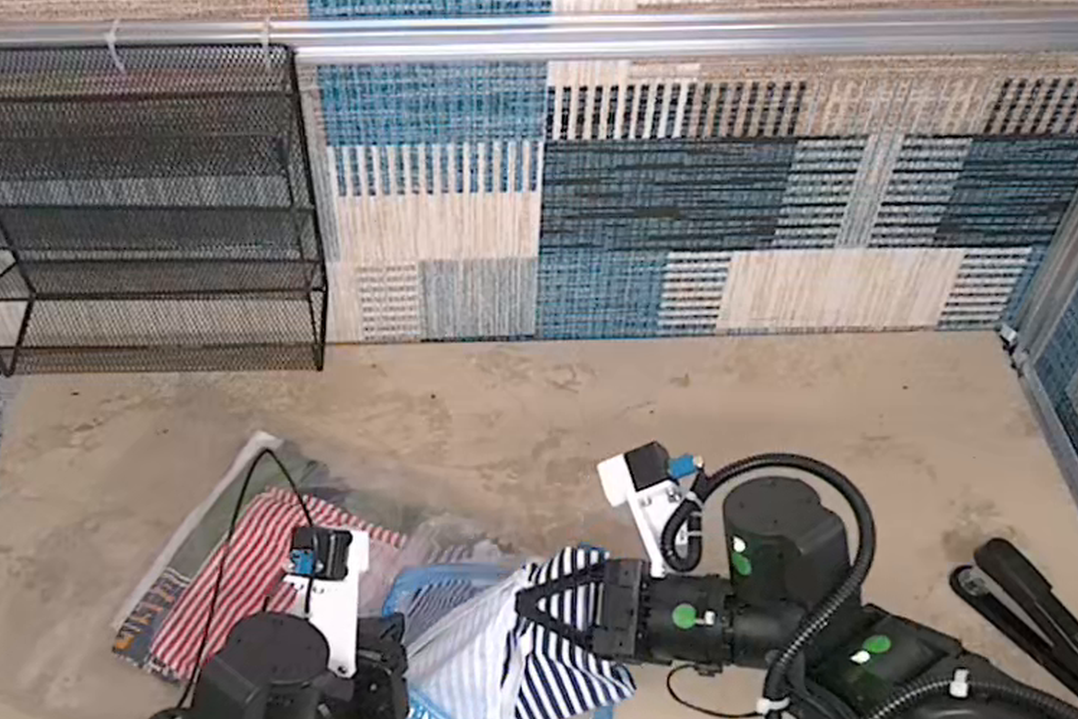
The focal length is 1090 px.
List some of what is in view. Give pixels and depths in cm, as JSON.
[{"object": "black stapler", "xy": [998, 582], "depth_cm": 98.9}, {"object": "black wire mesh shelf", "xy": [79, 195], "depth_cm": 110.2}]
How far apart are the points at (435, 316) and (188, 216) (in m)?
0.291
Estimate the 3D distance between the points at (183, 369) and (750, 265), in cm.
63.5
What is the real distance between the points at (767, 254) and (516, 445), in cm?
34.8
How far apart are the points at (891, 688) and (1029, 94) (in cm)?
71.1
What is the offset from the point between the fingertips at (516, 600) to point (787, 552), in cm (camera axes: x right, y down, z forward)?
14.7, -4.7, -15.0
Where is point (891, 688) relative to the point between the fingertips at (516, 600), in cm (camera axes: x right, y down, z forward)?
19.7, 2.5, -17.6
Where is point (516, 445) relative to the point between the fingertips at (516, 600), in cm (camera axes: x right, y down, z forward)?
1.8, -11.3, 38.0
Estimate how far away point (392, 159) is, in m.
1.086
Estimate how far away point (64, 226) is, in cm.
112.2
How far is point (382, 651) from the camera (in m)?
0.687
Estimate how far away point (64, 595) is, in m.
1.043
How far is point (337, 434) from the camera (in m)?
1.150
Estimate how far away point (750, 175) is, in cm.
111.2
